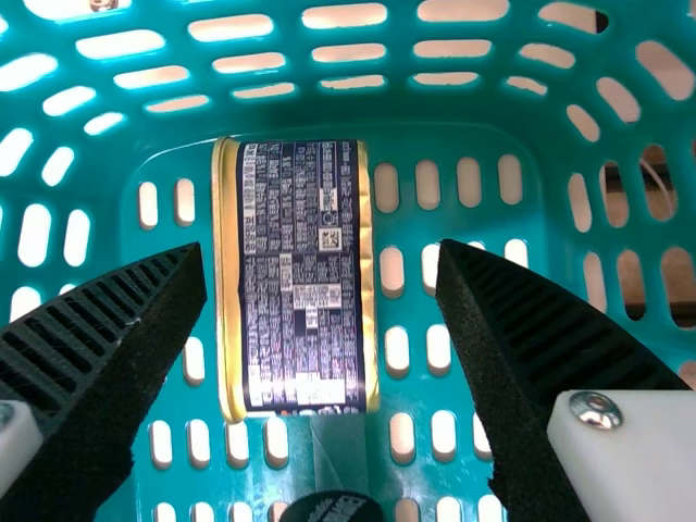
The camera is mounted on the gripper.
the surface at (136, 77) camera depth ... 15.1 cm
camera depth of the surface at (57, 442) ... 6.9 cm
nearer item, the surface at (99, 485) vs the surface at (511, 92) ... the surface at (99, 485)
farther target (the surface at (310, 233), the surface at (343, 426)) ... the surface at (343, 426)
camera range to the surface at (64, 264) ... 16.9 cm
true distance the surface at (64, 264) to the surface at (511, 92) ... 18.9 cm
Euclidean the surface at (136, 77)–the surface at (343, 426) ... 16.2 cm
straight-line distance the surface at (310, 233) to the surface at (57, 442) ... 8.6 cm
